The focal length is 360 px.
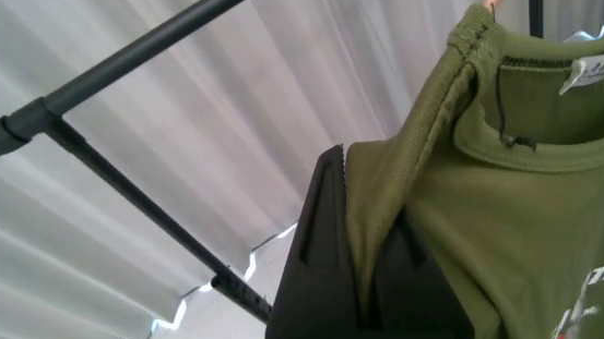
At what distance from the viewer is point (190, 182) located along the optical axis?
1371 mm

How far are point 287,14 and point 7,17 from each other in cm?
72.6

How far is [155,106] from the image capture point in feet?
3.872

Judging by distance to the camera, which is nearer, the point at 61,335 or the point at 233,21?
the point at 233,21

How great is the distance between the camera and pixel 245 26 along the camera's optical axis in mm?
1137

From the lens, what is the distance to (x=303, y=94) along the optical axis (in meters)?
1.327

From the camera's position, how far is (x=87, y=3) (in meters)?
0.901

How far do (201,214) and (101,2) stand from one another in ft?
2.653

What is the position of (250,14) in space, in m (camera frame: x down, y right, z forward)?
(-0.488, -0.161, 1.119)

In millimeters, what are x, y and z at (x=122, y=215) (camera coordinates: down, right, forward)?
(166, -652, 1320)

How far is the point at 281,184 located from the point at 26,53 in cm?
92.0

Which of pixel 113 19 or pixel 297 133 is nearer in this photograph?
pixel 113 19

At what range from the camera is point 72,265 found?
129.0 cm

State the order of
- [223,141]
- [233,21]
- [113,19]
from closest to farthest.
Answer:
1. [113,19]
2. [233,21]
3. [223,141]

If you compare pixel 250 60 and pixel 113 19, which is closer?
pixel 113 19

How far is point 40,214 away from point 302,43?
3.390ft

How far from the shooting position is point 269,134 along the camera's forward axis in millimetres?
1368

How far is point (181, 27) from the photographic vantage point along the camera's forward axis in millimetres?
404

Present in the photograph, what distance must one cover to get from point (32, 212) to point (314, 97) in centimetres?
101.5

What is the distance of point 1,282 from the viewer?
3.960 feet

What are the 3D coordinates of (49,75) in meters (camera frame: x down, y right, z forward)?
(-0.248, -0.665, 0.956)

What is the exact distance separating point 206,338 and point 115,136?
869 millimetres

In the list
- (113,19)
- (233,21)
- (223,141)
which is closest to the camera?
(113,19)
